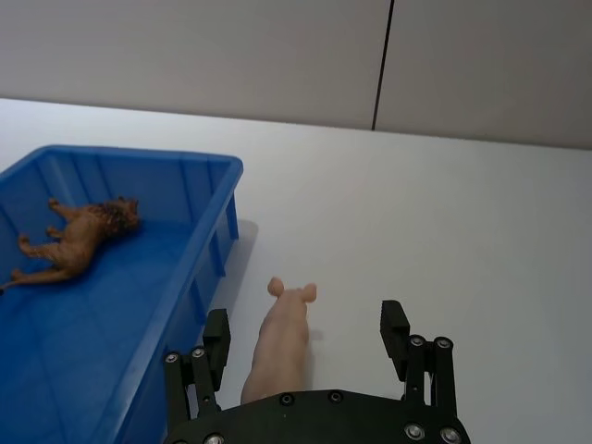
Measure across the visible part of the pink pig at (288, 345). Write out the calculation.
Physical size ≈ 2.6 cm
Opposite edges: (258, 340), (306, 348)
Apparent size = √((306 − 258)² + (348 − 340)²) = 49 px
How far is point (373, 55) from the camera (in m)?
0.46
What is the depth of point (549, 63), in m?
0.43
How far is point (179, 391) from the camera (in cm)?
13.4
